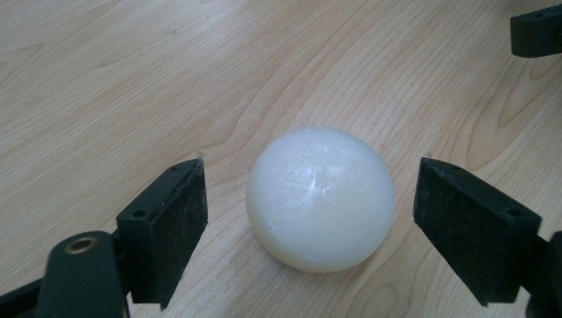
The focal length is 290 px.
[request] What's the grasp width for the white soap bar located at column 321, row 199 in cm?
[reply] 6.2cm.
